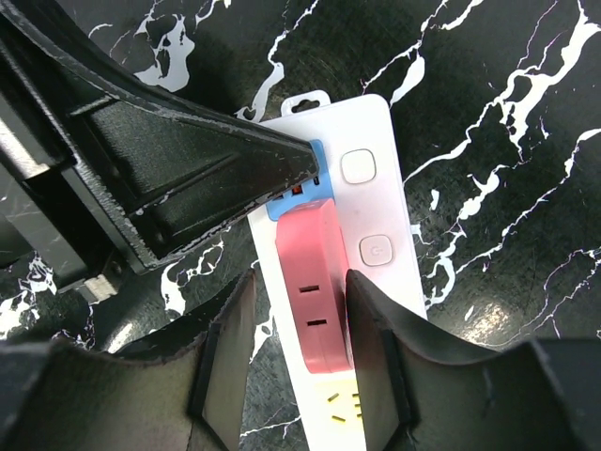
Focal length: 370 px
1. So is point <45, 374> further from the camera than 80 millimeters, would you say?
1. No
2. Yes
1
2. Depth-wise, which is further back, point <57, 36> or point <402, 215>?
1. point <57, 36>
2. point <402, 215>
2
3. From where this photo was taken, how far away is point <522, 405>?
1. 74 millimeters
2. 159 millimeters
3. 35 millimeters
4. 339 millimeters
3
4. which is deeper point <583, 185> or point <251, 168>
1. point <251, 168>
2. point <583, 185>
2
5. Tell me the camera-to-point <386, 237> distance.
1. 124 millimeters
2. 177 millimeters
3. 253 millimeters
2
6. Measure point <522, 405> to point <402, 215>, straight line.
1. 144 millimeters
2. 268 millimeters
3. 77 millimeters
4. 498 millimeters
1
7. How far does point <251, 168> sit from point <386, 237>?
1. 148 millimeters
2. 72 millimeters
2
